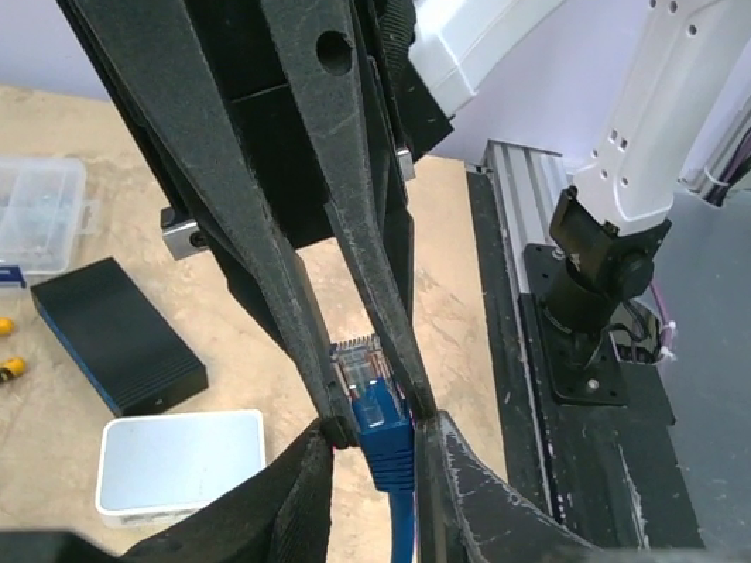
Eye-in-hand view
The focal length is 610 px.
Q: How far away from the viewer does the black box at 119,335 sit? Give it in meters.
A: roughly 0.447 m
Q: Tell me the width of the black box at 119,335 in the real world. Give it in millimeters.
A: roughly 67 mm
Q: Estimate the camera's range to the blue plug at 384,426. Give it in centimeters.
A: roughly 13.1 cm
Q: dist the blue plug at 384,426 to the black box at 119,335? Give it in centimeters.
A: roughly 38.2 cm
